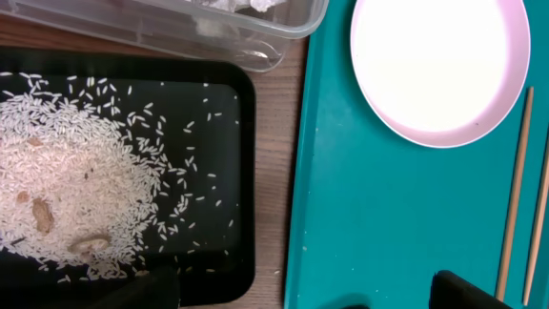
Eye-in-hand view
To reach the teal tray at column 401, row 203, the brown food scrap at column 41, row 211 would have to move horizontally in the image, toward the right.
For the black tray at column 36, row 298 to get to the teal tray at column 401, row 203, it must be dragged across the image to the right.
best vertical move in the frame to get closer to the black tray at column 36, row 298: down
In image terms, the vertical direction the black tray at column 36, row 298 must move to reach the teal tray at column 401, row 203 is up.
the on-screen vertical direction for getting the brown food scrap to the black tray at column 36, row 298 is down
